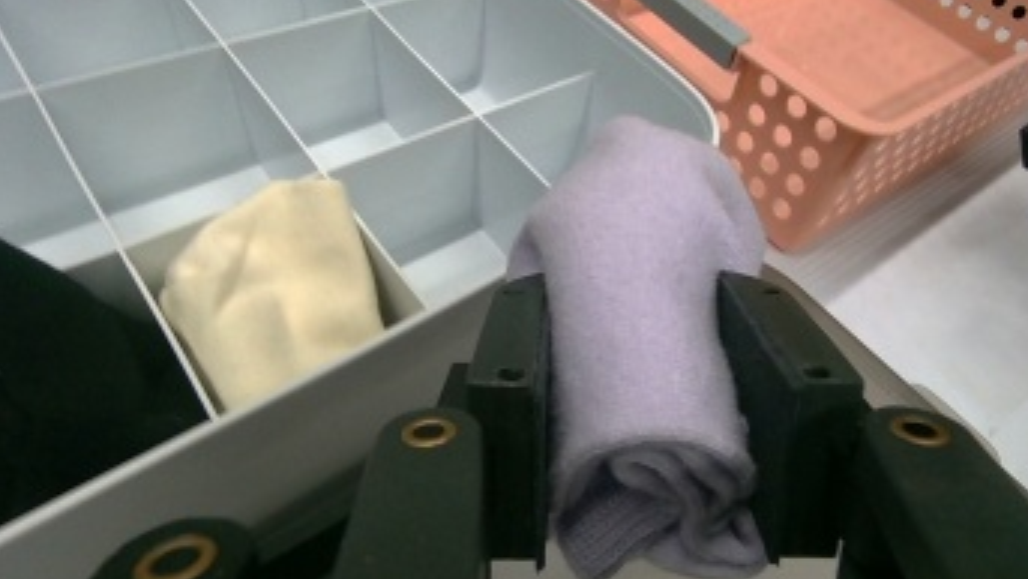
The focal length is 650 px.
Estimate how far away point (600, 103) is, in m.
0.276
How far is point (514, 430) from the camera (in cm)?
7.1
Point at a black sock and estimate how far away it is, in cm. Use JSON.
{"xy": [25, 367], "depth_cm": 13.8}
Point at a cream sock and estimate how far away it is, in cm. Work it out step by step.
Pixel: (271, 292)
Edges: (182, 339), (360, 240)
Apparent size = √((360 − 182)² + (339 − 240)²) = 204 px
True size ≈ 5.5 cm
Distance from the camera = focal length × true size / apparent size = 650 × 5.5 / 204 = 17.5 cm
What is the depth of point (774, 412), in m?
0.073
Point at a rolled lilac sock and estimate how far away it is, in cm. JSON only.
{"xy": [651, 367], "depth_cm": 8.0}
